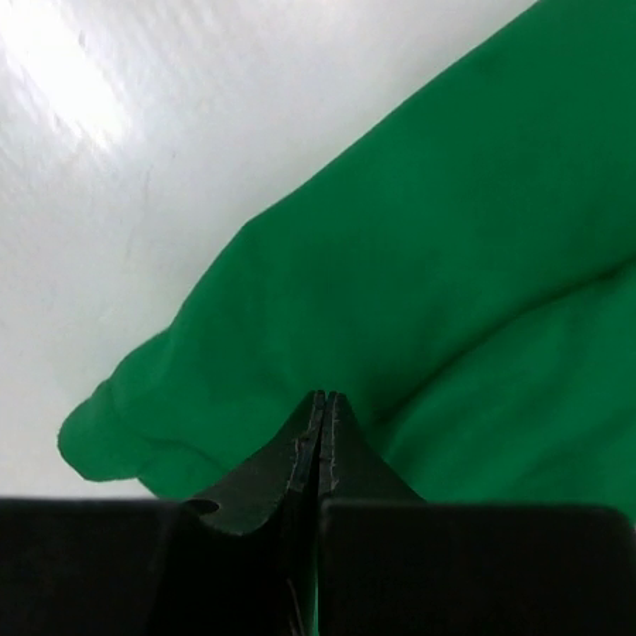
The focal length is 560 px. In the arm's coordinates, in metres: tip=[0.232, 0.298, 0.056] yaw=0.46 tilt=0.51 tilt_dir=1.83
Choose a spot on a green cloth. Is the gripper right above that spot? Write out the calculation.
Green cloth: at (534, 274)
Where the gripper would land: (319, 354)
Error right in the image: about 0.067 m
Error up in the image: about 0.026 m
Image right, in the arm's axes = (cos(yaw), sin(yaw)) = (cos(0.46), sin(0.46)) = (0.896, 0.444)
Image up, in the arm's axes = (-sin(yaw), cos(yaw)) = (-0.444, 0.896)
Move = error right * image right + error up * image up = 0.067 * (0.896, 0.444) + 0.026 * (-0.444, 0.896) = (0.048, 0.053) m
New position = tip + move = (0.232, 0.298) + (0.048, 0.053) = (0.280, 0.351) m
Length of the move = sqrt(0.048^2 + 0.053^2) = 0.072 m
Lined up (within 0.02 m)? 0.072 >= 0.02, so no
